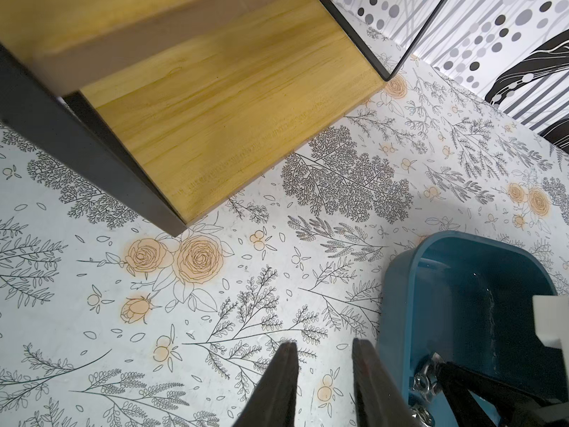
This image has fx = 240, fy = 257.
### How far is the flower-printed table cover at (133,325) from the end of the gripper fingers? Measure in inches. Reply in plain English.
The distance separating the flower-printed table cover at (133,325) from the fingertips is 6.8 in.

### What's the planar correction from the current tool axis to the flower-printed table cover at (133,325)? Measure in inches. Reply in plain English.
The in-plane displacement from the gripper axis to the flower-printed table cover at (133,325) amounts to 5.6 in to the left and 2.6 in down.

